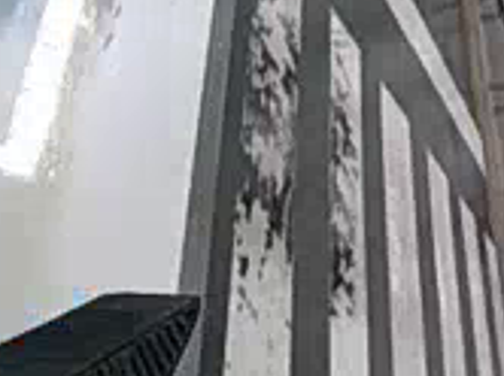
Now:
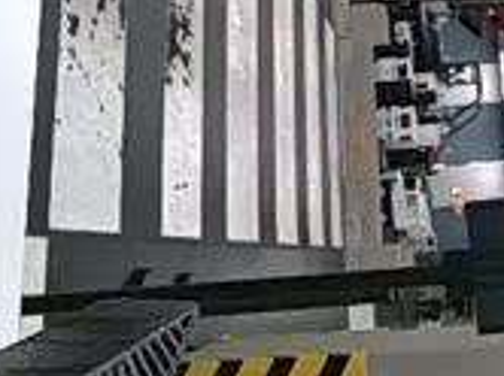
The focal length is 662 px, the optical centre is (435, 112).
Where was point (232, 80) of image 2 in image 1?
[396, 306]
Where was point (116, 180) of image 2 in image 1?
out of view
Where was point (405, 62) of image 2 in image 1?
out of view
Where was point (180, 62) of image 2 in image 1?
[344, 292]
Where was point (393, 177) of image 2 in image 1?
out of view
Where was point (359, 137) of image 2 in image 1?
out of view
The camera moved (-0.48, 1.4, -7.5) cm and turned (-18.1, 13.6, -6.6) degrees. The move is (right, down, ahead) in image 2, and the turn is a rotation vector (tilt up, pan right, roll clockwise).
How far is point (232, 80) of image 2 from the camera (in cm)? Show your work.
In image 1: (396, 306)
Lens distortion: small
With the camera's turn undone = (396, 306) rotated by (18.1, -13.6, 6.6) degrees = (226, 80)
Disparity in x = 226 - 232 = -6 px, too small to triangulate
Depth by eye ≈ 354.5 cm
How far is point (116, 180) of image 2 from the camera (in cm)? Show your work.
In image 1: out of view, so can't triangulate
Depth by eye ≈ 224.8 cm
